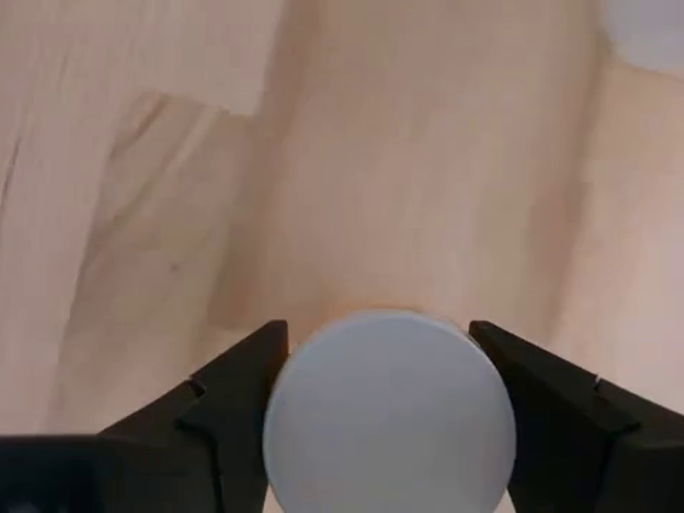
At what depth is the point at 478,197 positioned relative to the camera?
187mm

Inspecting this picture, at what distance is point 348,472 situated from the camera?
74 mm

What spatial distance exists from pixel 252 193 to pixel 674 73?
195 mm

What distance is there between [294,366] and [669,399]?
0.206 m

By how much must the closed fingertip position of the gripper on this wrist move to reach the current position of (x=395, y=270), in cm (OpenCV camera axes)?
(1.0, -1.4, 7.0)

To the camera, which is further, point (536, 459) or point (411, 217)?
point (411, 217)

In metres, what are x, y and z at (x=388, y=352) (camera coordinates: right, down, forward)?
(0.007, 0.016, 0.075)

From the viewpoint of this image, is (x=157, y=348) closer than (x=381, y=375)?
No

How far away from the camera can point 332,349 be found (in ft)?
0.246

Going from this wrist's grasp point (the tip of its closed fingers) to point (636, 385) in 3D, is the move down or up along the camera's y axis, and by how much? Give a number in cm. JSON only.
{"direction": "down", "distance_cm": 3.7}

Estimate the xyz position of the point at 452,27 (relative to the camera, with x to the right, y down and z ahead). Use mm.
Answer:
(45, -93, 186)

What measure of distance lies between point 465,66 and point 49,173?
16.1 centimetres

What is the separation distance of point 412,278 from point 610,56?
0.133 metres

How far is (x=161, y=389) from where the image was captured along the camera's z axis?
6.35 inches

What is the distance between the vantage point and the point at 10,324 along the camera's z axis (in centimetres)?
15.2

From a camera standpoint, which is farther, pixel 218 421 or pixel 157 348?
pixel 157 348

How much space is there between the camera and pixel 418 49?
18.3 cm

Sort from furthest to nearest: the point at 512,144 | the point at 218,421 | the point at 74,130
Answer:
the point at 512,144 > the point at 74,130 > the point at 218,421

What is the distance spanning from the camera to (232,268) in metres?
0.167

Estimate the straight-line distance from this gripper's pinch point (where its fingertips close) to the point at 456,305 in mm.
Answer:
82

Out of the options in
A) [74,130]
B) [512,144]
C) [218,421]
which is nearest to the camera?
[218,421]

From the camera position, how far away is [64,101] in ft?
0.517

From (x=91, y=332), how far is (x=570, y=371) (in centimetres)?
14.8

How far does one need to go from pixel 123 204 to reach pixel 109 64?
0.162 feet

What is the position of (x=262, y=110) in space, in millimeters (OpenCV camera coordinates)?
(-29, -54, 171)

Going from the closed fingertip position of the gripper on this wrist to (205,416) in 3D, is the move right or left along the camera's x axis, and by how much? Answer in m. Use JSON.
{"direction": "left", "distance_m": 0.029}

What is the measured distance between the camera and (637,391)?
0.200 metres
